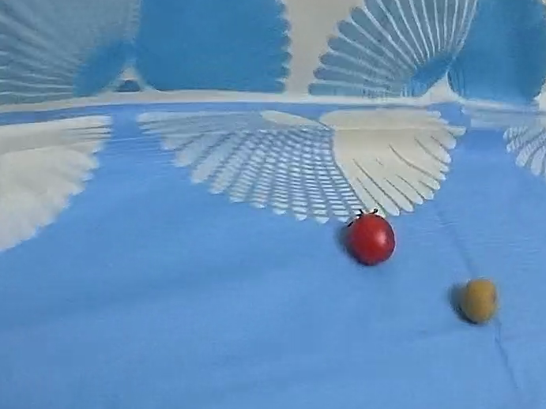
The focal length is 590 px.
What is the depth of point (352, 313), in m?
0.359
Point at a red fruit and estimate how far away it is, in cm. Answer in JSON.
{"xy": [370, 238], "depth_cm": 37.5}
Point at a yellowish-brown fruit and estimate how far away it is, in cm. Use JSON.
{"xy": [476, 300], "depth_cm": 35.5}
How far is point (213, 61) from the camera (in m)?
0.442
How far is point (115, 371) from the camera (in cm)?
32.3
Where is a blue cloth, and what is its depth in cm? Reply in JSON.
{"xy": [144, 345], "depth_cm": 33.5}
